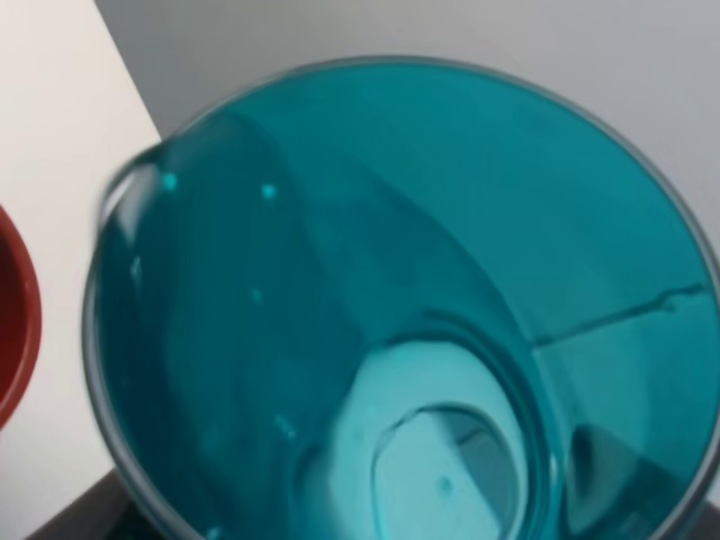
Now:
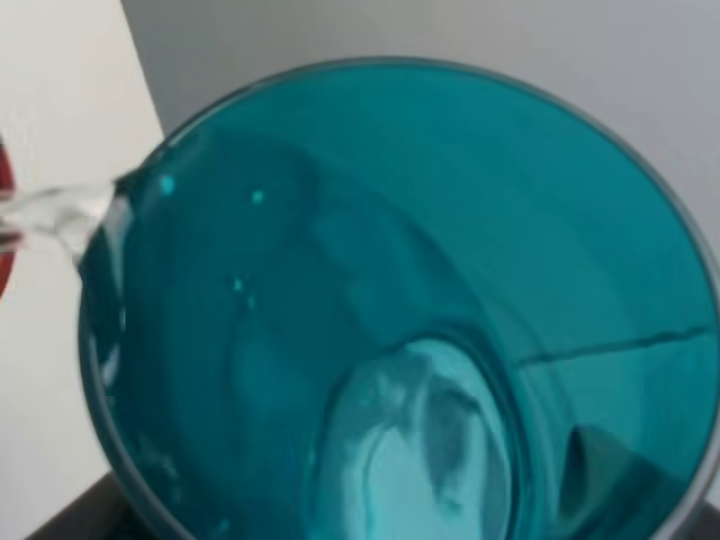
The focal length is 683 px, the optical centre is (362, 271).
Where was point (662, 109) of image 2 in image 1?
[657, 65]
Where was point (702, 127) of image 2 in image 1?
[702, 75]
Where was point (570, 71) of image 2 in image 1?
[559, 45]
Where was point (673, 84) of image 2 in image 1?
[664, 39]
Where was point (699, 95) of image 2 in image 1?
[692, 44]
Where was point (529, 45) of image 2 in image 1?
[513, 28]
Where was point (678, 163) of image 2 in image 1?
[685, 115]
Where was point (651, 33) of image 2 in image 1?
out of view
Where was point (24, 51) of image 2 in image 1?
[35, 135]
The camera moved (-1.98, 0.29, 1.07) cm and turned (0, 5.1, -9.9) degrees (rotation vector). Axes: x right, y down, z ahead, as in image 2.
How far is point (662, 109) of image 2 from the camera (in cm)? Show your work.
Same point in image 1: (657, 65)
Lens distortion: small
Corrected for the turn = (657, 65) rotated by (0, -5.1, 9.9) degrees = (617, 119)
Shift in x = 617 - 662 = -45 px
Pixels from centre = 617 - 362 = 255 px
Depth = (focal length * move right - pixels from centre * move ahead) / shift = (683 * (-1.98) - 255 * 1.07) / (-45) = (-1352.34 - 272.85) / (-45) = -1625.19 / (-45) = 36.1 cm
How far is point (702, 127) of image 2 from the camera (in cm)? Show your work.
Same point in image 1: (702, 75)
Lens distortion: small
Corrected for the turn = (702, 75) rotated by (0, -5.1, 9.9) degrees = (656, 137)
Shift in x = 656 - 702 = -46 px
Pixels from centre = 656 - 362 = 294 px
Depth = (focal length * move right - pixels from centre * move ahead) / shift = (683 * (-1.98) - 294 * 1.07) / (-46) = (-1352.34 - 314.58) / (-46) = -1666.92 / (-46) = 36.2 cm
